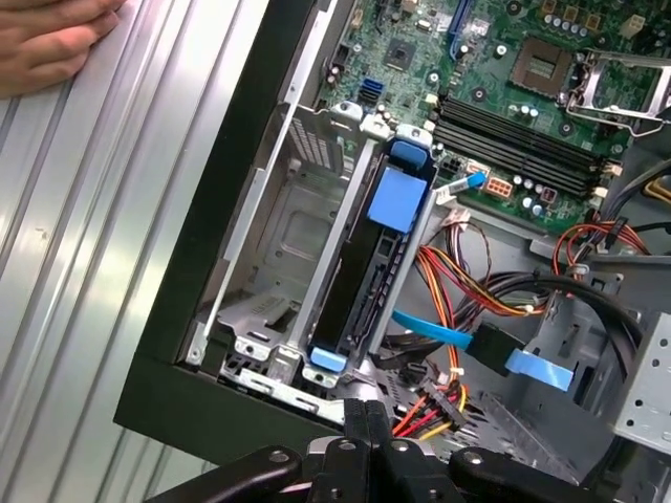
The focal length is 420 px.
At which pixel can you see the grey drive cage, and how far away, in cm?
[283, 241], 35.2 cm

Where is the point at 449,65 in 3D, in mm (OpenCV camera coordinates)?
(91, -154, 332)

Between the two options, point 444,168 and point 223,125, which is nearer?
point 223,125

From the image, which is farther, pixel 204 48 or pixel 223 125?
pixel 204 48

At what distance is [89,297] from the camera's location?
1.190 feet

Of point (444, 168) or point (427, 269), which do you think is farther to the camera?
point (444, 168)

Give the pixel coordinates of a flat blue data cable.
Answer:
(462, 339)

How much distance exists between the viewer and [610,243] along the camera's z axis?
0.957 ft

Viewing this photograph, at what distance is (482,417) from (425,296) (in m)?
0.10

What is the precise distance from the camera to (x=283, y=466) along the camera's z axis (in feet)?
0.33

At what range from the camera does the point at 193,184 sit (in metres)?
0.36

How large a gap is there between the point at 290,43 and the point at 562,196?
0.839 feet

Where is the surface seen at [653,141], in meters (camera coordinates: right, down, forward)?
(0.251, -0.091, 0.324)

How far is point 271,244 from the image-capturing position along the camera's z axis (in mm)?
352

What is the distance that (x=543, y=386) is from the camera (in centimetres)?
31.7

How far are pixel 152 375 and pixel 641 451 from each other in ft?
0.78

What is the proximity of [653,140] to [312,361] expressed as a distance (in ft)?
1.06

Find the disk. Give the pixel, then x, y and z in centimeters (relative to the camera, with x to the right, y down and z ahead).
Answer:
[363,283], at (1.3, 1.3, 20.1)

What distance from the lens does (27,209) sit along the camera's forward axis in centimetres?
36.1

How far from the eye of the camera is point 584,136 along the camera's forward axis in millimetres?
330
